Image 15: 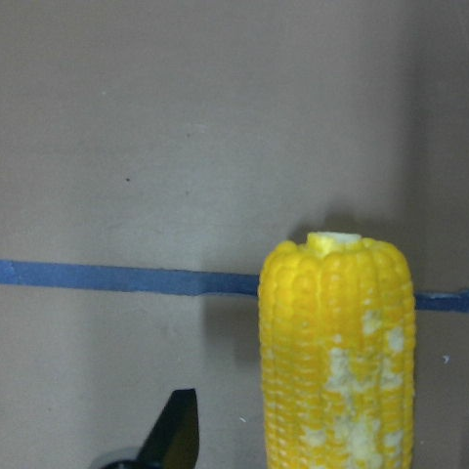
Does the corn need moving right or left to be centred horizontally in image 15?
left

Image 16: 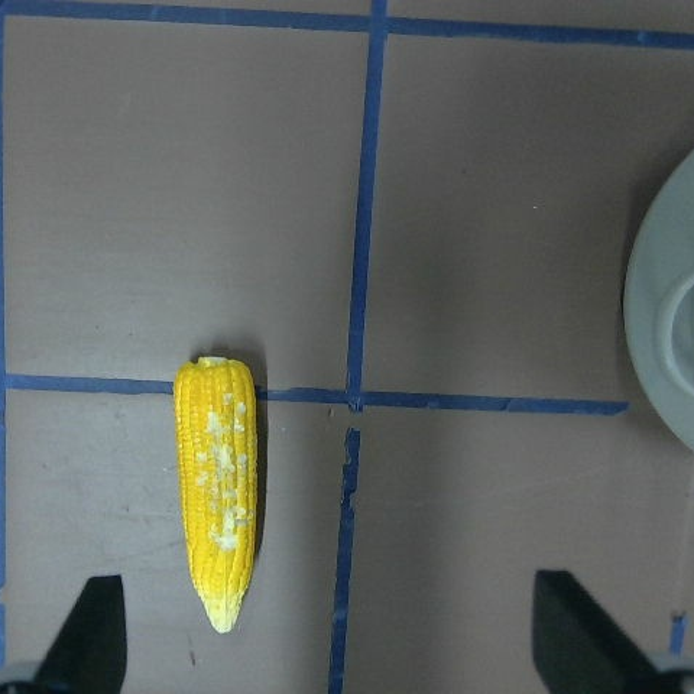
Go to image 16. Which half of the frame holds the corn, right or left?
left

